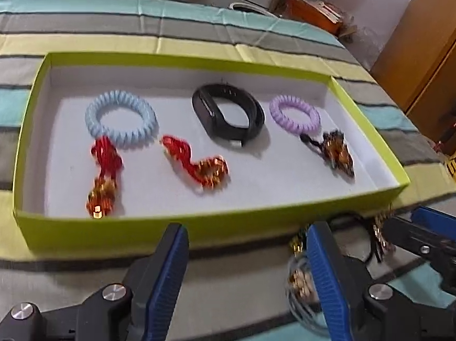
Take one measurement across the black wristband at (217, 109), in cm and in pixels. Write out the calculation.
Actual size ≈ 5.9 cm
Edge pixels: (192, 103), (263, 122)
Apparent size = √((263 - 192)² + (122 - 103)²) = 73 px
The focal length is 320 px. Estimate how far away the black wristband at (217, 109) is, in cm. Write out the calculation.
Distance from the camera = focal length × actual size / apparent size = 320 × 5.9 / 73 = 25.9 cm
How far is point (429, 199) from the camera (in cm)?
29.8
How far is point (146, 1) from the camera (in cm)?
39.3
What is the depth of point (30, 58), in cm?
24.4
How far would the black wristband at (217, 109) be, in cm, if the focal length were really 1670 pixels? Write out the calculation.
Distance from the camera = focal length × actual size / apparent size = 1670 × 5.9 / 73 = 135.0 cm
